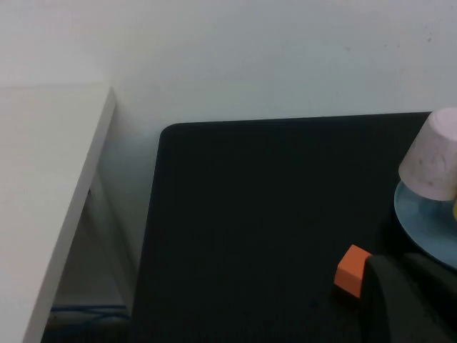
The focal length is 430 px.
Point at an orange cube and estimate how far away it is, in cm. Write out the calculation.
Position in the image: (350, 271)
Edges: (346, 290), (357, 246)
Size in pixels = sqrt((357 - 346)**2 + (290 - 246)**2) = 45 px
True size ~ 5.4 cm
Distance = focal length * true size / size in pixels = 430 * 5.4 / 45 = 51.6 cm
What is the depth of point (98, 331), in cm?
142.4
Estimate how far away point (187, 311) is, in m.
0.515
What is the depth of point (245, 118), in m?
0.793
